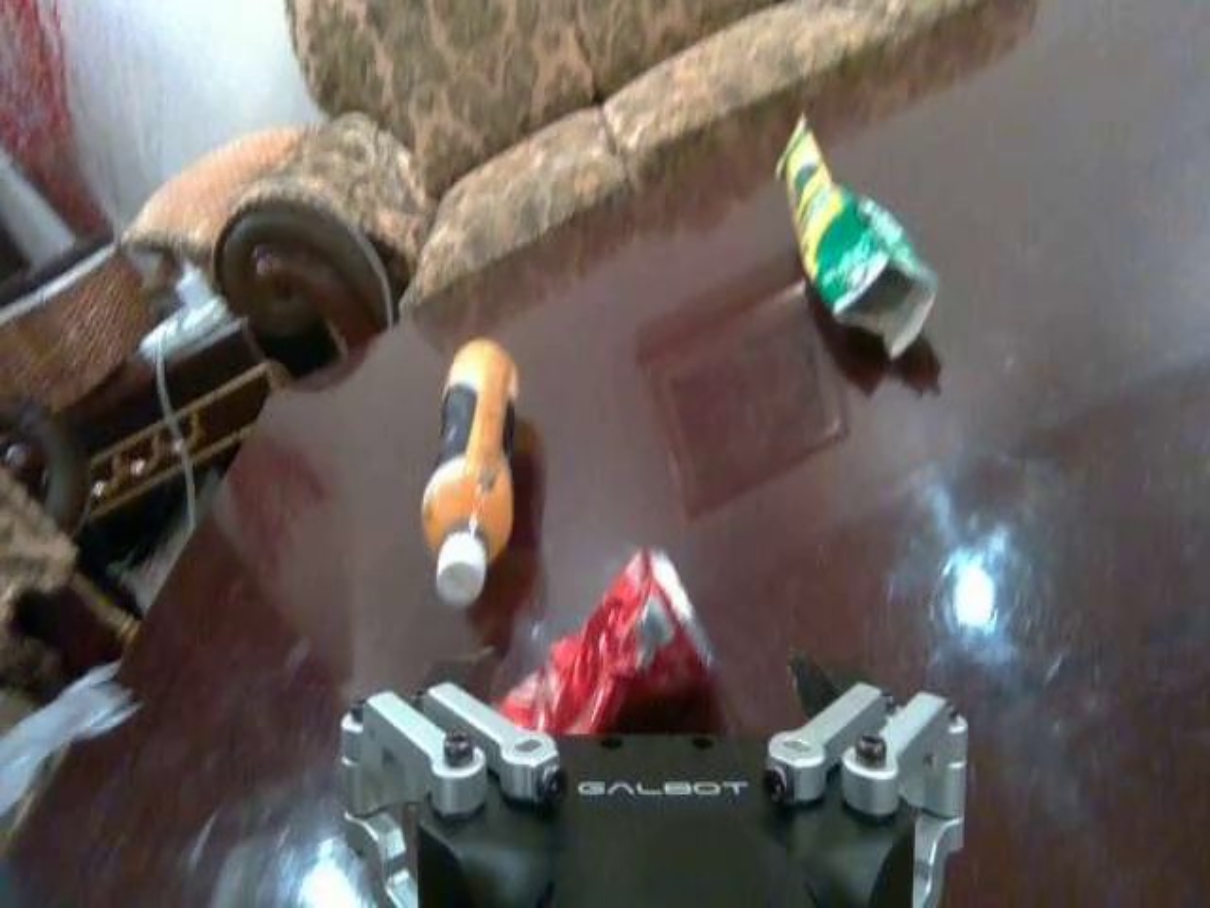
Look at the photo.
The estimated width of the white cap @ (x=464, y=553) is 3.0 cm.
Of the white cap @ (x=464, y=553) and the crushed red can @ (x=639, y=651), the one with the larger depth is the white cap.
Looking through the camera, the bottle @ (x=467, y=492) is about 40.1 cm away.
